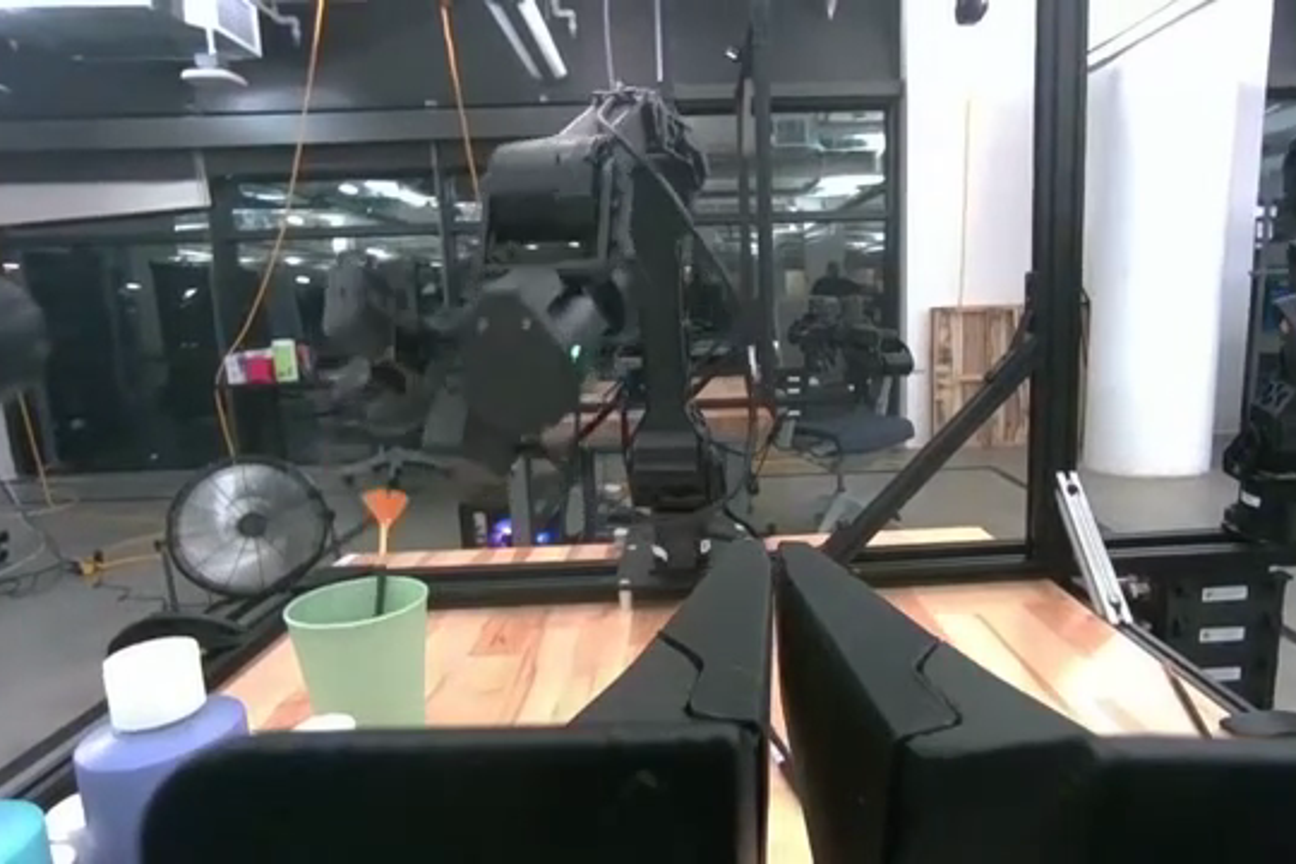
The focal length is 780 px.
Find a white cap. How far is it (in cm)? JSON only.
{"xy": [154, 685], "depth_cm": 26.3}
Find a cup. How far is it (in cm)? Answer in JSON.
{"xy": [358, 646], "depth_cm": 45.5}
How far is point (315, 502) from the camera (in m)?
3.068
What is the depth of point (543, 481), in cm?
224.1
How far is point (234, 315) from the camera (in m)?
4.153
